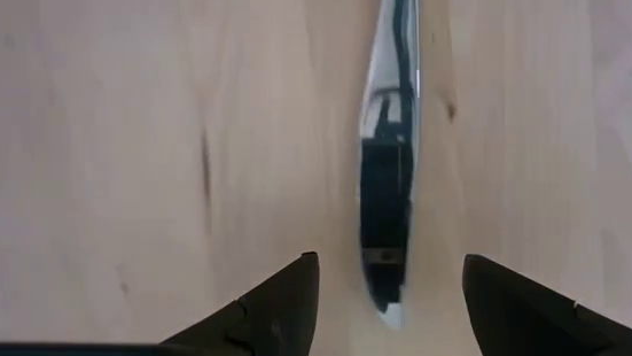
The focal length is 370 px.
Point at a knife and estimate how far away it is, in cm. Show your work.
Pixel: (389, 118)
Endpoints: (359, 160), (415, 162)
Size in pixels = √((415 − 359)² + (162 − 160)²) = 56 px
True size ≈ 2.0 cm
Distance = focal length × true size ÷ size in pixels = 370 × 2.0 ÷ 56 = 13.2 cm
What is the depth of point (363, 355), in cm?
14.1
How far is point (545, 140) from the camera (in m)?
0.137
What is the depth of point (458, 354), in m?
0.141
